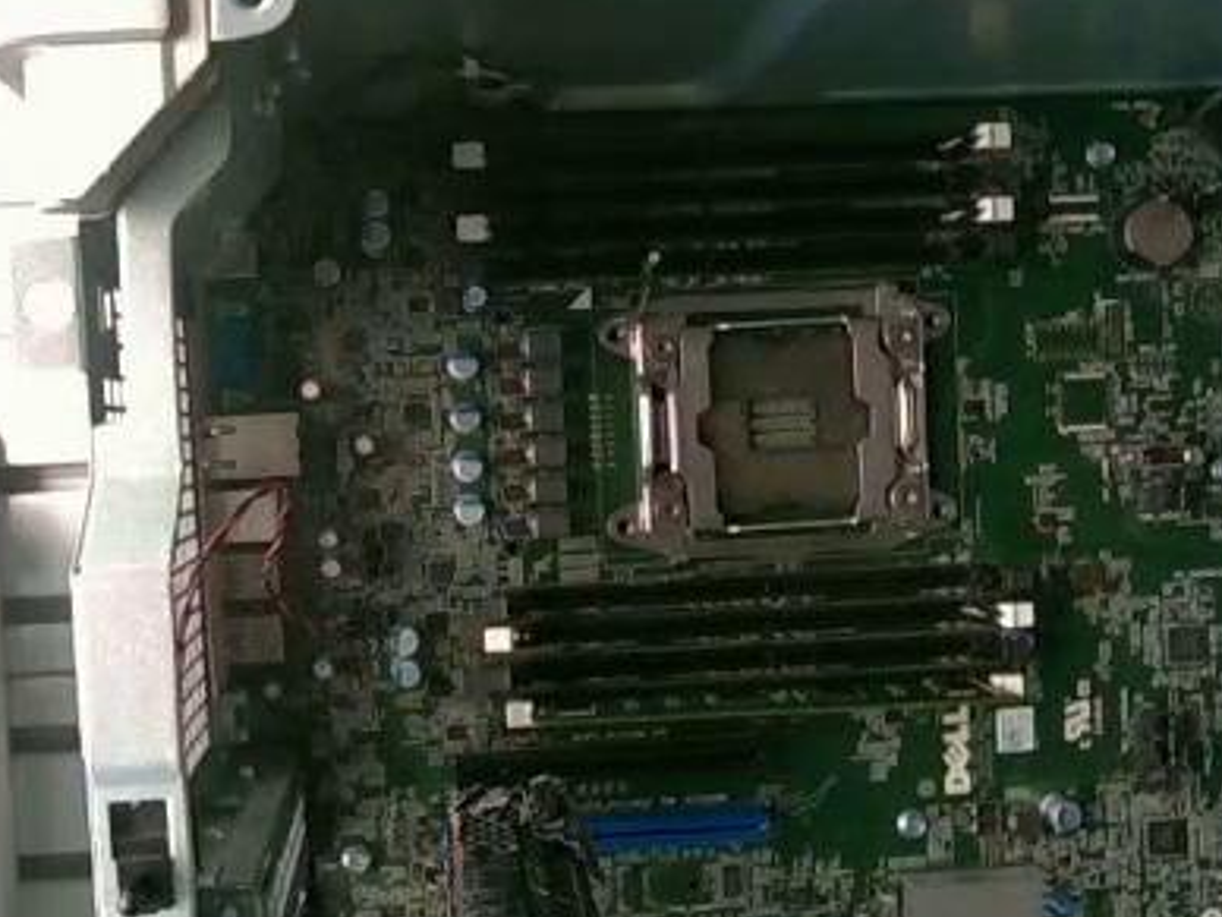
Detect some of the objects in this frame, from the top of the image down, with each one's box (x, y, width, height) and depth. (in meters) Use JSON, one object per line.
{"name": "silver CPU socket", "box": [598, 284, 356, 274], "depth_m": 0.359}
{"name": "blue plastic part", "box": [205, 306, 60, 97], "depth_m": 0.351}
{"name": "blue plastic part", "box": [586, 804, 189, 53], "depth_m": 0.361}

